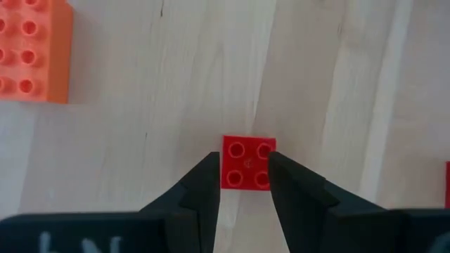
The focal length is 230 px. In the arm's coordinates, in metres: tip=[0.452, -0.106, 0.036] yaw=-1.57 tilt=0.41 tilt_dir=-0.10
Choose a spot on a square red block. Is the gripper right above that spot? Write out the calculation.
Square red block: pixel (247, 163)
Going straight down, the gripper lands at: (240, 160)
Error right in the image: about 0.004 m
Error up in the image: about -0.001 m
Image right, in the arm's axes = (cos(yaw), sin(yaw)) = (cos(-1.57), sin(-1.57)) = (0.001, -1.000)
Image up, in the arm's axes = (-sin(yaw), cos(yaw)) = (1.000, 0.001)
Move = error right * image right + error up * image up = 0.004 * (0.001, -1.000) + (-0.001) * (1.000, 0.001) = (-0.001, -0.004) m
Target = tip + move = (0.452, -0.106) + (-0.001, -0.004) = (0.451, -0.110) m
Distance to move = sqrt((-0.001)^2 + (-0.004)^2) = 0.004 m
Lined up (within 0.02 m)? 0.004 < 0.02, so yes
